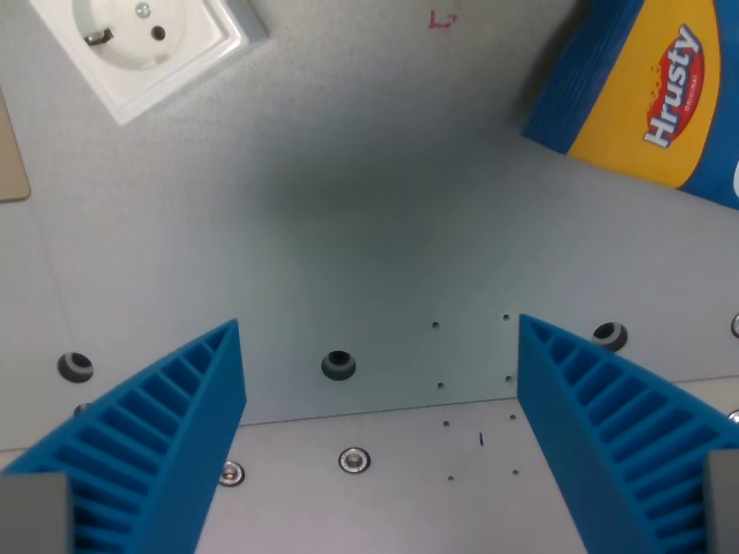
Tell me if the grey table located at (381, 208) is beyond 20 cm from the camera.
Yes

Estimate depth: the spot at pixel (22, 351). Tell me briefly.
Looks like 36.2 cm.

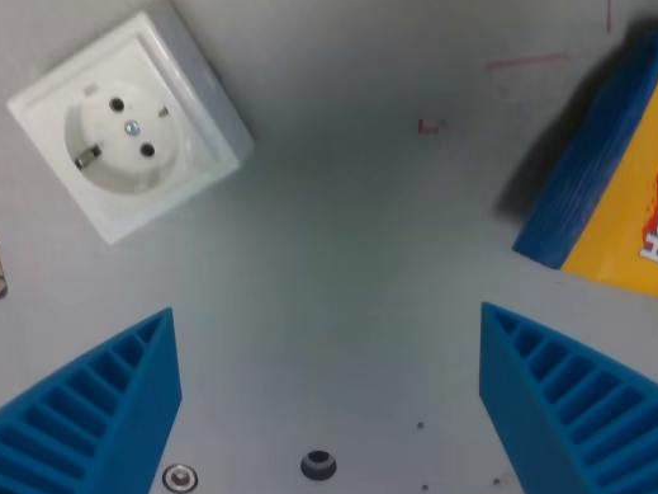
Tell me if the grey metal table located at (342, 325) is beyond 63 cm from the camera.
No

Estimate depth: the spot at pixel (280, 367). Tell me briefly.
Looks like 36.4 cm.

